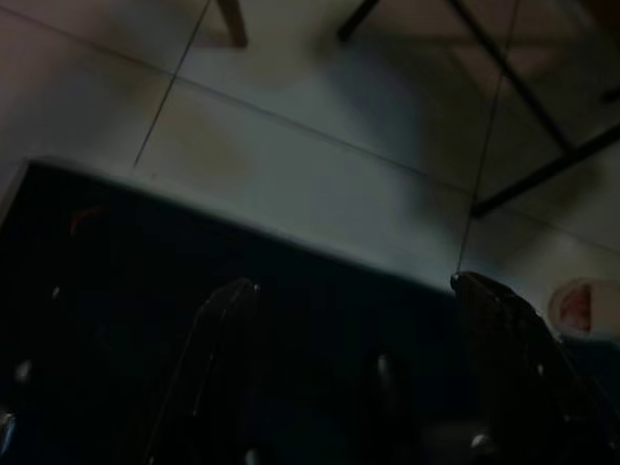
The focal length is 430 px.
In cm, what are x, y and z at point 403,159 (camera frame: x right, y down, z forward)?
(18.3, -14.4, 83.4)

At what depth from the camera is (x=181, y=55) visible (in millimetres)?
777

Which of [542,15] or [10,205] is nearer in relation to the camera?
[10,205]

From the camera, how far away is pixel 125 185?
0.700m

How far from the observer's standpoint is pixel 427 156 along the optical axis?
84.9 cm

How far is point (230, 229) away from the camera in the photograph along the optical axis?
712mm

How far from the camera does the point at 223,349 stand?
0.262 ft

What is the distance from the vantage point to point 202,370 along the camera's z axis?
73 mm

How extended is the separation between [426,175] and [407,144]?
72 mm

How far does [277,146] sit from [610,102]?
0.776 m

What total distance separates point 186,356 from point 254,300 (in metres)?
0.038

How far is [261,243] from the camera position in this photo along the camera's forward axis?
2.352 ft

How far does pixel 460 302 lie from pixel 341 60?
2.762ft

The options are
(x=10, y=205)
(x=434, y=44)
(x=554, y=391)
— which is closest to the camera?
(x=554, y=391)

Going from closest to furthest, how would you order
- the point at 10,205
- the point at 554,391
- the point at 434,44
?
the point at 554,391
the point at 10,205
the point at 434,44

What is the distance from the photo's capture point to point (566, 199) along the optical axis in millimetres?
897

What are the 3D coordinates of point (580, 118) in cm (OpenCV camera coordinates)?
(60.0, -25.3, 92.6)

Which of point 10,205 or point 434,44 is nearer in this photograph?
point 10,205

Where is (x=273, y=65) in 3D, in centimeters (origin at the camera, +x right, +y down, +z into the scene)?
(-7.1, -32.3, 81.4)

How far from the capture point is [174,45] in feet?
2.573

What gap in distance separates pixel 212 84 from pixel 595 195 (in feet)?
2.727

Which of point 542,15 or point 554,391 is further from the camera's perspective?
point 542,15
